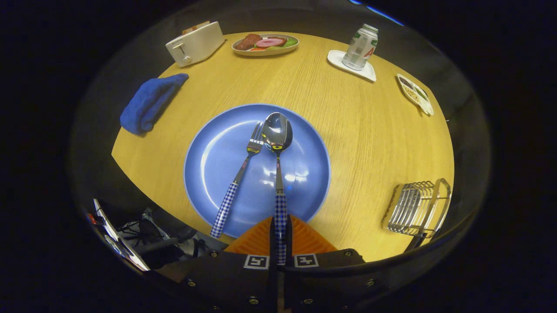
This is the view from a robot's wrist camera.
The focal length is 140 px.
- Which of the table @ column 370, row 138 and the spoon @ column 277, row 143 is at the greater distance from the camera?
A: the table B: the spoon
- A
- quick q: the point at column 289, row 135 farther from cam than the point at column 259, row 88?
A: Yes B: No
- B
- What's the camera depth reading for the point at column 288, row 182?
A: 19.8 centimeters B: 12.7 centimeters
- A
